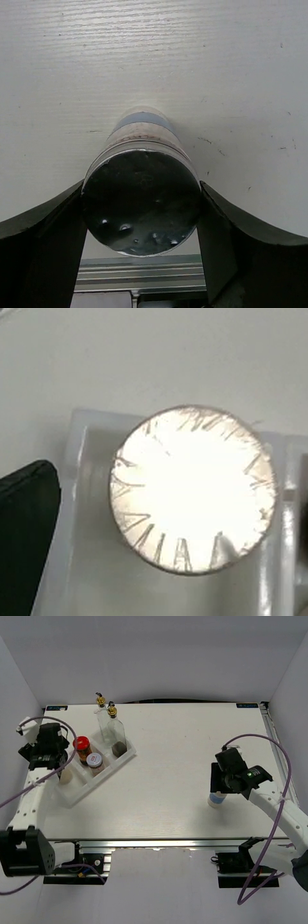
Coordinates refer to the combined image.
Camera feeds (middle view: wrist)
Estimate how far from the lens the silver-lidded shaker @ [194, 487] is. Roughly is fine. 205 mm
Determine the physical width of the silver-lidded shaker @ [194, 487]. Roughly is fine. 63 mm
